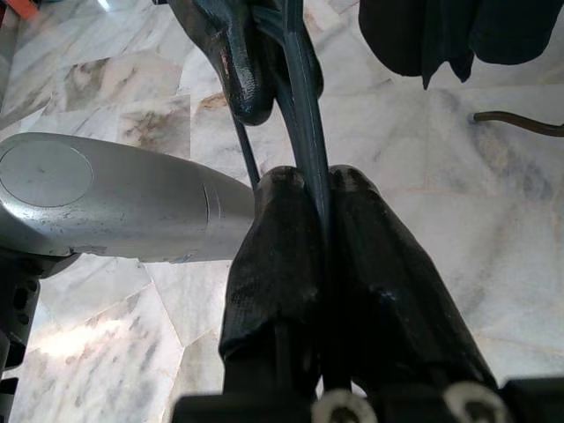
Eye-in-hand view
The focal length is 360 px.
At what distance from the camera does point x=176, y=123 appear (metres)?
around 1.193 m
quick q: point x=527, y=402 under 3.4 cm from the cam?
no
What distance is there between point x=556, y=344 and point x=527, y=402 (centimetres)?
around 75.3 cm
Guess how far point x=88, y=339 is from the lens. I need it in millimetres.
around 976 mm
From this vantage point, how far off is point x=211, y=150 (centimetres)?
around 108.7 cm
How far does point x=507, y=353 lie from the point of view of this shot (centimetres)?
around 64.7 cm
